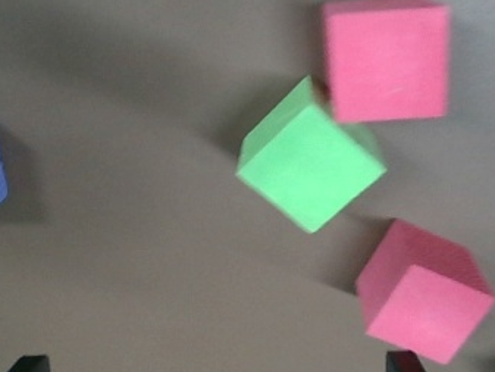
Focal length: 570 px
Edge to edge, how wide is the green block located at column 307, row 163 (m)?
I'd say 0.073 m.
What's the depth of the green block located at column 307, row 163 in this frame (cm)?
Roughly 32.4 cm.
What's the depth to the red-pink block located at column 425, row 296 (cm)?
Roughly 35.3 cm.
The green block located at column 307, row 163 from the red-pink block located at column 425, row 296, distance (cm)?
I get 11.6 cm.
